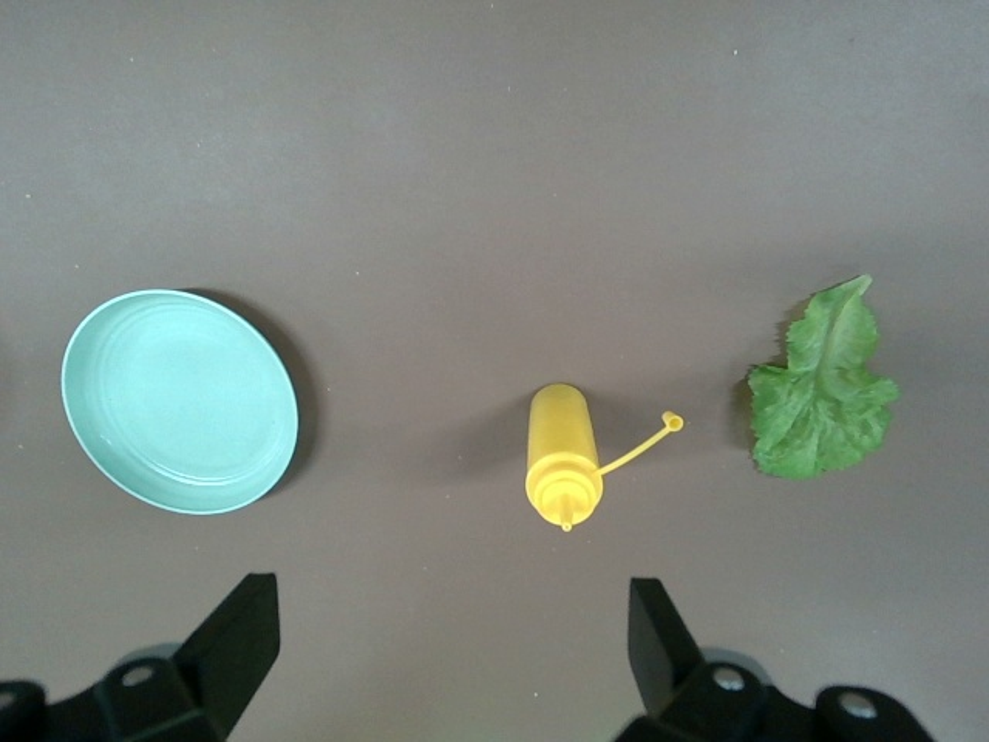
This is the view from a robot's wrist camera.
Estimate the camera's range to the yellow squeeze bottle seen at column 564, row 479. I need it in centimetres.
35.4 centimetres
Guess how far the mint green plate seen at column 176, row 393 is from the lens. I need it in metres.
0.507 metres
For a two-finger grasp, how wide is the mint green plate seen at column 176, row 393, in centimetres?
19.7 centimetres
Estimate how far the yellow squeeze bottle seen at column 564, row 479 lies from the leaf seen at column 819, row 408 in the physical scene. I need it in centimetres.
25.5 centimetres
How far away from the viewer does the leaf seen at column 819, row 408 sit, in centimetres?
47.8 centimetres
